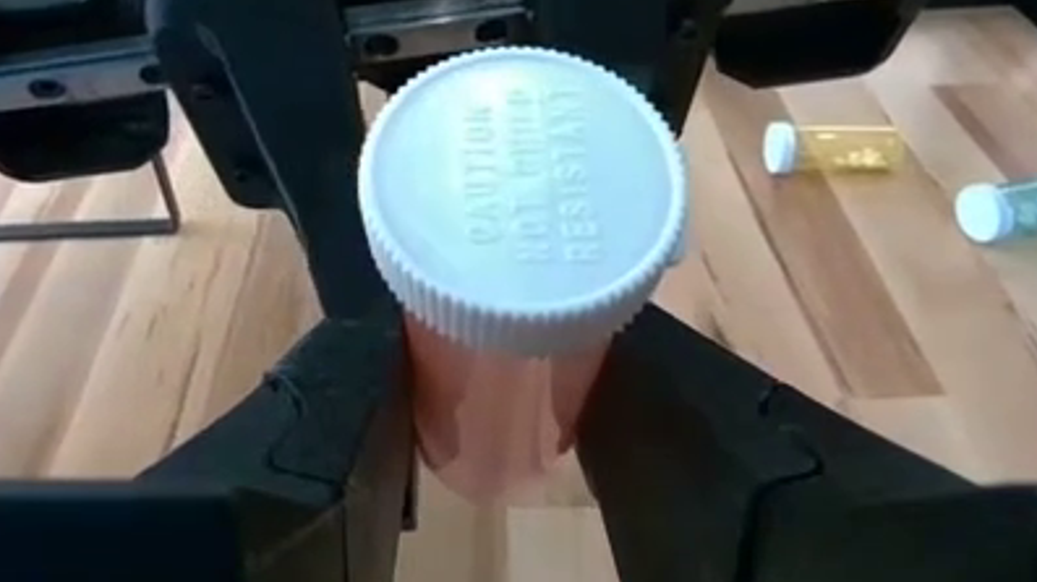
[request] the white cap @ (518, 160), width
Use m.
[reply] 0.026
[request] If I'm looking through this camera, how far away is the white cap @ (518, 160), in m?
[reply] 0.069
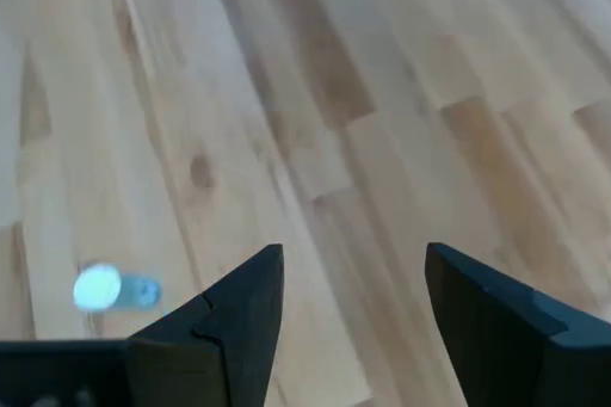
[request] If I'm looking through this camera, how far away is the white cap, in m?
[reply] 0.235
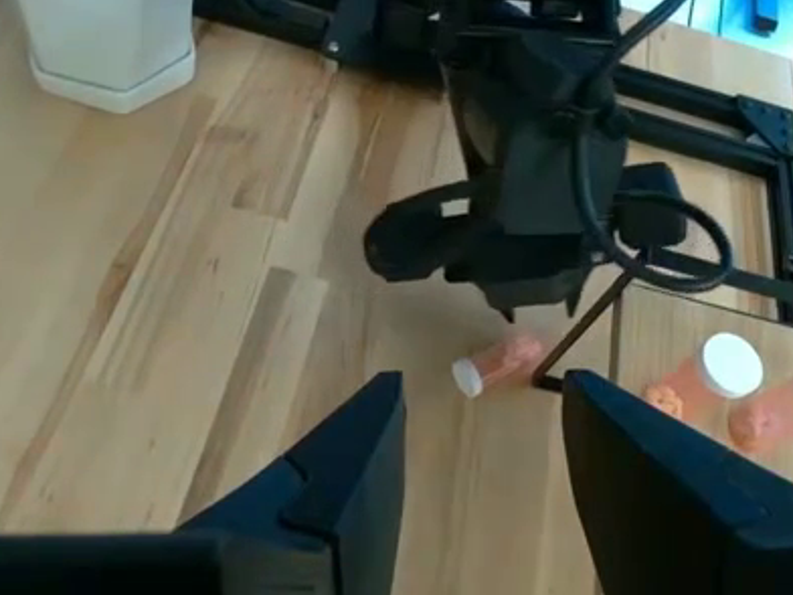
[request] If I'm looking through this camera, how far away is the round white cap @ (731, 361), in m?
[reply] 0.267
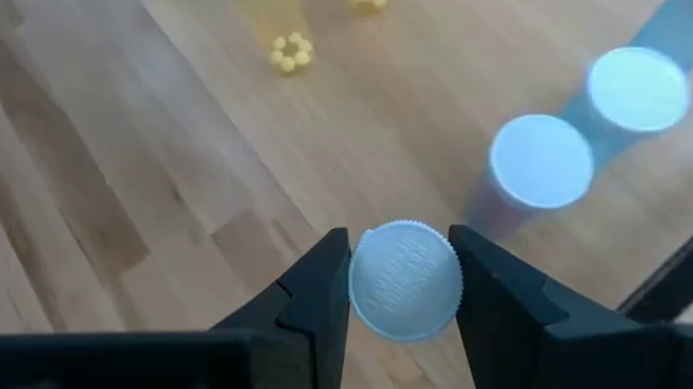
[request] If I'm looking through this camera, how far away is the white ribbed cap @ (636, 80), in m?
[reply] 0.114
